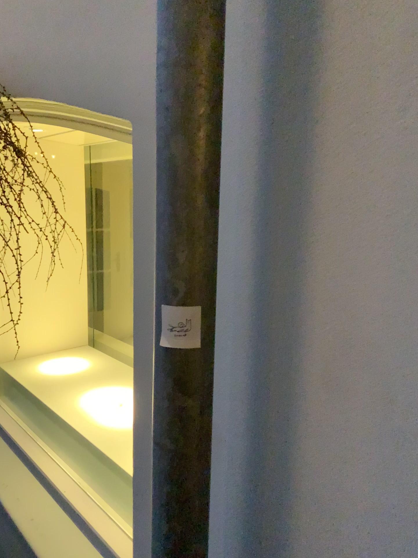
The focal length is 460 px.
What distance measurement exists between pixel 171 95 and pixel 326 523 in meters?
0.55

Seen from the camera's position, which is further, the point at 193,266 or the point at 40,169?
the point at 40,169

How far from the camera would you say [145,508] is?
928 mm

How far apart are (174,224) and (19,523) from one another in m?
1.44

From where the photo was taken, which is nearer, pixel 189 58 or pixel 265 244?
pixel 189 58

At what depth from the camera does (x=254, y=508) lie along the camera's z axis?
0.68 m

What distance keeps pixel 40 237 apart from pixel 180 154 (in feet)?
2.57

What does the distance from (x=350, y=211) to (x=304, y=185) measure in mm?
73

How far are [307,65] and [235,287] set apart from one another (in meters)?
0.31

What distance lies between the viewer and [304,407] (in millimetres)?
596

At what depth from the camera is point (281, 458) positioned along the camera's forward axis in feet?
2.08

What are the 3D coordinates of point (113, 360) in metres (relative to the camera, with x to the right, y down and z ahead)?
(-0.48, 0.40, 2.31)

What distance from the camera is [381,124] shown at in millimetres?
485

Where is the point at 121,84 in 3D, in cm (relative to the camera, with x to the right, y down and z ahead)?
(-16, -36, 85)

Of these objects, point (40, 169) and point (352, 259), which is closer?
point (352, 259)

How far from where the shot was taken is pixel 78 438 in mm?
1674

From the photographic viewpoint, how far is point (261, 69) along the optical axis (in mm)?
601

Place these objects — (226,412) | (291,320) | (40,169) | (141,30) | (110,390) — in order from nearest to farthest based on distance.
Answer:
(291,320) → (226,412) → (141,30) → (40,169) → (110,390)

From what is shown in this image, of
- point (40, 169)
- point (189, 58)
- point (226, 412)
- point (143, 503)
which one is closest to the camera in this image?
point (189, 58)

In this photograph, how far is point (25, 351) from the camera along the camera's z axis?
7.67ft

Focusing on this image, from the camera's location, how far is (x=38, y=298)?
7.21ft

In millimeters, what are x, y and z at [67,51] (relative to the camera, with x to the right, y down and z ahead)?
(-311, -498, 1010)

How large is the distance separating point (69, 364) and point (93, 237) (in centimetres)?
61
